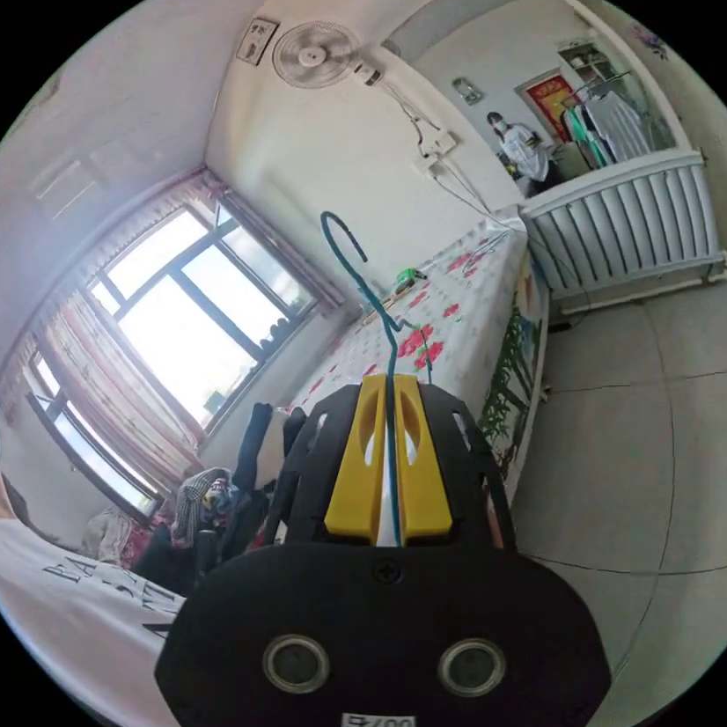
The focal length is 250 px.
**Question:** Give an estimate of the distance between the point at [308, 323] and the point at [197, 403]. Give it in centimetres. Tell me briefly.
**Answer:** The straight-line distance between the point at [308, 323] and the point at [197, 403] is 148.3 centimetres.

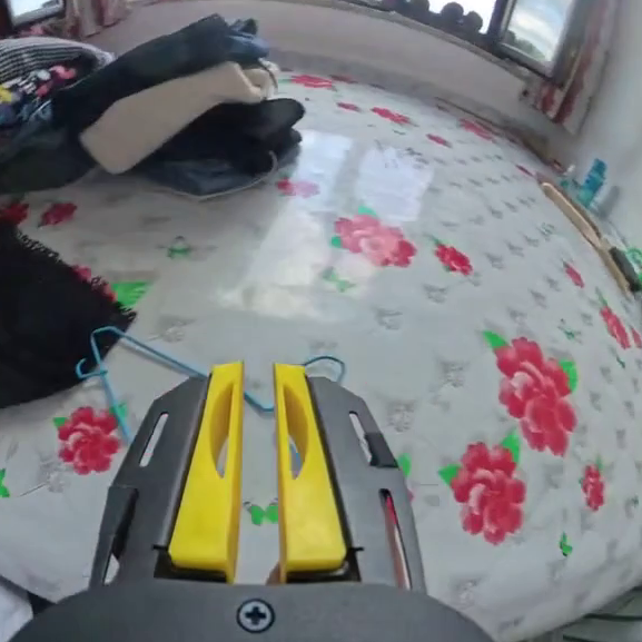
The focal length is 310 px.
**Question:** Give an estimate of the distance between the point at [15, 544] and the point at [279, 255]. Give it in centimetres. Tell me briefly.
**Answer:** The straight-line distance between the point at [15, 544] and the point at [279, 255] is 58.4 centimetres.

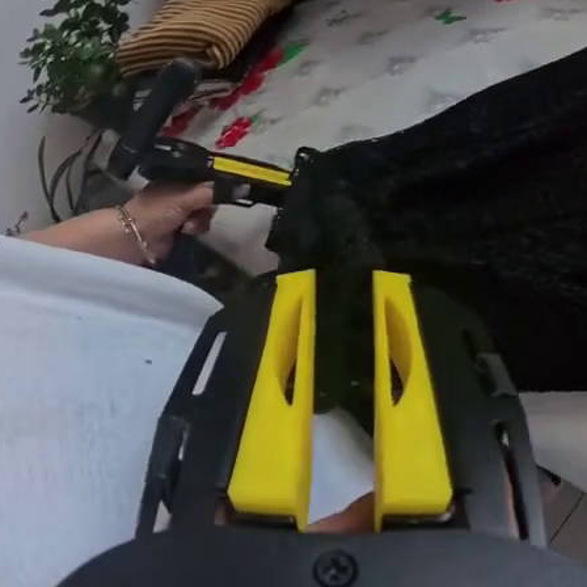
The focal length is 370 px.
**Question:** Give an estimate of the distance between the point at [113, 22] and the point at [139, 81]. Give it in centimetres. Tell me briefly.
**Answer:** The straight-line distance between the point at [113, 22] and the point at [139, 81] is 28.1 centimetres.

